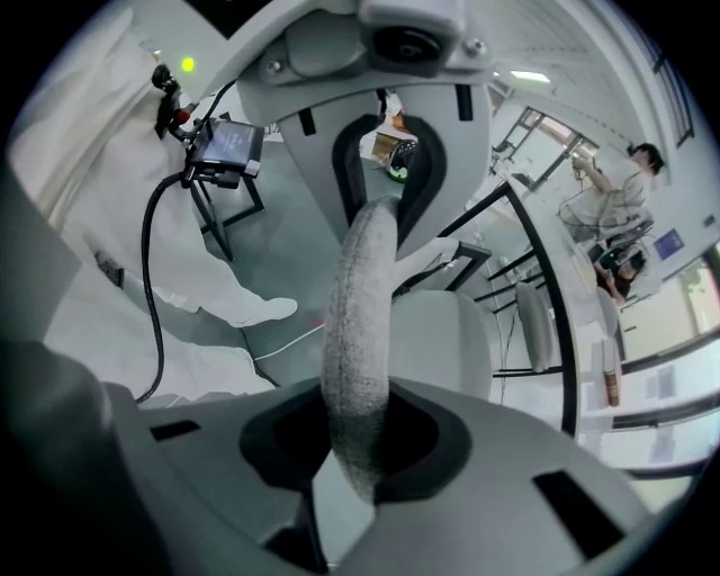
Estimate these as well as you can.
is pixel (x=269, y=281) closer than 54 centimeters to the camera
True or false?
False.

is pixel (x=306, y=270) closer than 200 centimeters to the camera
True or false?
True.

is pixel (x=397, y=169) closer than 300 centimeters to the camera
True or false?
True.

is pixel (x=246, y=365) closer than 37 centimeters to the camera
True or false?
False.

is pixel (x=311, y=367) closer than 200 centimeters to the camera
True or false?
True.

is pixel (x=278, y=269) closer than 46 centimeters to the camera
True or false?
False.

